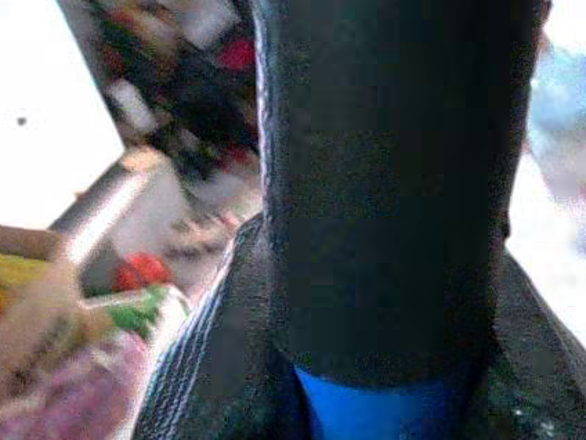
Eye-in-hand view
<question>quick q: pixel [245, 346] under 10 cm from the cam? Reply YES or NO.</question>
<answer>YES</answer>
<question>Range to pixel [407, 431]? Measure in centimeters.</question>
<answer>Roughly 6.1 cm</answer>
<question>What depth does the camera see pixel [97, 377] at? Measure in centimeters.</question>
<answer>Roughly 85.4 cm</answer>
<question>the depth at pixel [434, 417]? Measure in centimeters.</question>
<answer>Roughly 6.1 cm</answer>
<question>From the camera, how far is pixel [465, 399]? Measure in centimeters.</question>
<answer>Roughly 6.2 cm</answer>
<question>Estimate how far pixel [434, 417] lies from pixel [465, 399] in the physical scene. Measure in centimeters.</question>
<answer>Roughly 0.4 cm</answer>
